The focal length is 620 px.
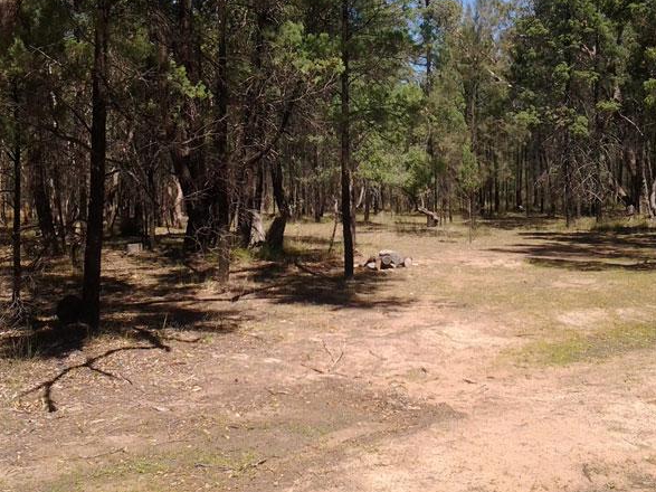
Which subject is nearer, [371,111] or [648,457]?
[648,457]

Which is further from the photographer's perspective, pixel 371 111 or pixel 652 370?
pixel 371 111

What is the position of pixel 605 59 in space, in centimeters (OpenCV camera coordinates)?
(1365, -916, 2944)

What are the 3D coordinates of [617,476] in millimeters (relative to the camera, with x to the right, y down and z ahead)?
(2371, 1886, 5041)

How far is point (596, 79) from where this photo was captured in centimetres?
2877

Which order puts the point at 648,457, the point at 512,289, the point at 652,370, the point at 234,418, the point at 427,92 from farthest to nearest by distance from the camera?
the point at 427,92 > the point at 512,289 > the point at 652,370 > the point at 234,418 > the point at 648,457

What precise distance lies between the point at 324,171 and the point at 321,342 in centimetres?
1576

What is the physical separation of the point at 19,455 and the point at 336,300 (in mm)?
8488

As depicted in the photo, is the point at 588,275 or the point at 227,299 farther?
the point at 588,275

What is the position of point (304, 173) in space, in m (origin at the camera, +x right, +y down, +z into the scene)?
(-1.44, -4.49, 38.31)

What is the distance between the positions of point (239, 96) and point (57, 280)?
6.27m

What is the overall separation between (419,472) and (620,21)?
3026cm

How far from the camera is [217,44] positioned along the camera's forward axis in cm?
1434

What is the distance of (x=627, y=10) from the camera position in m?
28.4

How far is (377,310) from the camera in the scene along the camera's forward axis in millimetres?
12634

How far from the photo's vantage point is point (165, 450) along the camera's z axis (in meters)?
5.92

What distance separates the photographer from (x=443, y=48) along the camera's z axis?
30061 mm

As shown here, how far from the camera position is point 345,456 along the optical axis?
225 inches

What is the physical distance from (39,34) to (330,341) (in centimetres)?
633

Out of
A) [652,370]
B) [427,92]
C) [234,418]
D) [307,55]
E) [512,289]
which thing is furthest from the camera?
[427,92]

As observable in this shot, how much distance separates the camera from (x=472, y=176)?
33105 millimetres

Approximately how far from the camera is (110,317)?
11126 millimetres

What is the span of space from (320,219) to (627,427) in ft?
123
